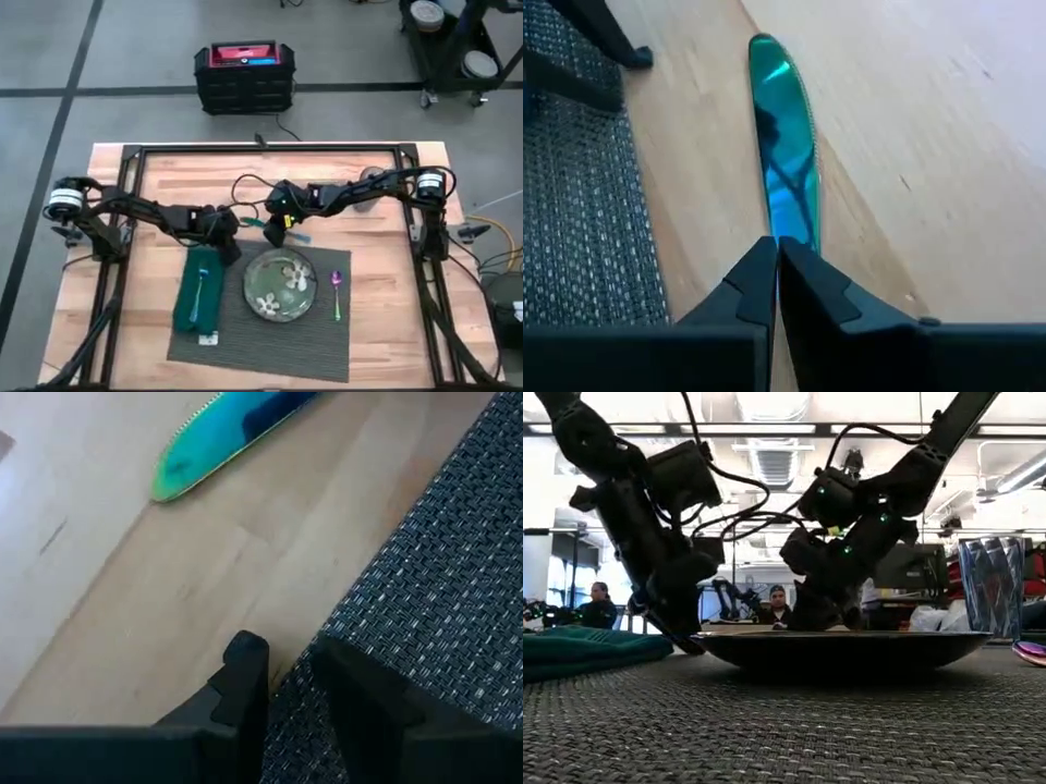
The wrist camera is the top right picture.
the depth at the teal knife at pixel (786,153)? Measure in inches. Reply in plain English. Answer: The camera is separated from the teal knife at pixel (786,153) by 5.1 in.
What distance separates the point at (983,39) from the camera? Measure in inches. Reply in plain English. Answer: In this image, the depth of the point at (983,39) is roughly 5.0 in.
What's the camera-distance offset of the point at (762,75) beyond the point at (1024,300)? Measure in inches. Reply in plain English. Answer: The distance from the camera to the point at (762,75) exceeds that to the point at (1024,300) by 1.5 in.
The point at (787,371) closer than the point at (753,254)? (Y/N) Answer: N
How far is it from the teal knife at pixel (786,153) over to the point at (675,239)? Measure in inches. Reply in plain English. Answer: Measured point to point, the teal knife at pixel (786,153) and the point at (675,239) are 2.2 in apart.
